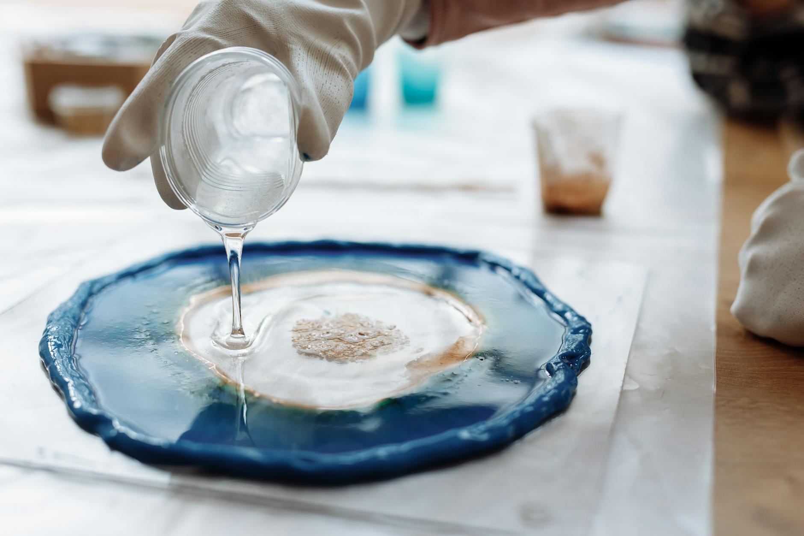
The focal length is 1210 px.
how long is the round resin coaster actually, not in the image 24.0 cm.
Looking at this photo, what's the depth of the round resin coaster? 54.0 cm.
